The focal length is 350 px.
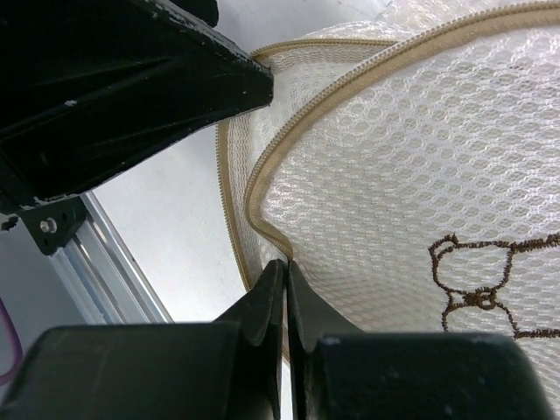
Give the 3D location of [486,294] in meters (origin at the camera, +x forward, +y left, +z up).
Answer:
(0.103, -0.060, -0.024)

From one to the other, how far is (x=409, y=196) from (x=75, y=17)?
0.314 feet

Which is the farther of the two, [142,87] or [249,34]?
[249,34]

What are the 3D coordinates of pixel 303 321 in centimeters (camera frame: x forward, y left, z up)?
(8.1, -0.4, -2.5)

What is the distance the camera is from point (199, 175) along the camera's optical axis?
0.221 meters

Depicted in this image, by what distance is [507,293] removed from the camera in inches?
3.98

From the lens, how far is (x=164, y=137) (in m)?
0.109

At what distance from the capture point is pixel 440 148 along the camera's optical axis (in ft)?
0.304

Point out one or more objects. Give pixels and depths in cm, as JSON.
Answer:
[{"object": "brown embroidered bear", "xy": [490, 283], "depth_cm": 10.1}, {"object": "tan zipper tape", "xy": [256, 192], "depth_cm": 11.5}]

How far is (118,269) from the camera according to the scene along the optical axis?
0.897 ft

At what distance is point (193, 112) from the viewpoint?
4.32 inches

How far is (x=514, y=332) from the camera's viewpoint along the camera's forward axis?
10.6cm

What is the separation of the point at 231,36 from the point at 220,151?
9.3 cm

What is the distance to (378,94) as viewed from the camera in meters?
0.092

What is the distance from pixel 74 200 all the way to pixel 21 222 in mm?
97

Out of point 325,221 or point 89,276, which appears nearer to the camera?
point 325,221

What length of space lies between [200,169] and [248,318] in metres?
0.153

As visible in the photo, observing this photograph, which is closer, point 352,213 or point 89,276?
point 352,213
